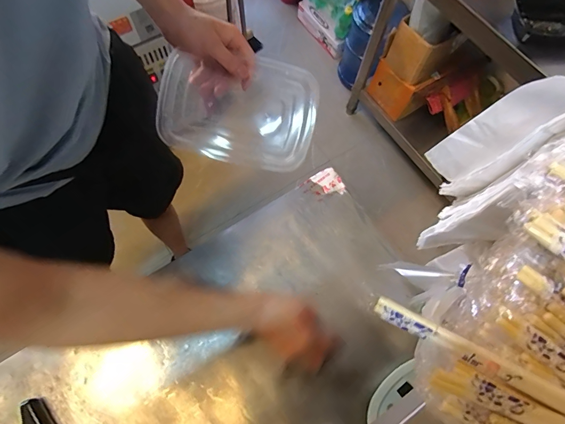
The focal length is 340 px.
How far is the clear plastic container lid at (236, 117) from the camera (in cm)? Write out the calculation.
Opposite edges: (158, 93), (315, 123)
Physical size ~ 22.0 cm
Size in the image = sqrt((315 - 158)**2 + (123 - 93)**2) = 160 px
Distance = focal length * physical size / size in the image = 340 * 22.0 / 160 = 46.8 cm
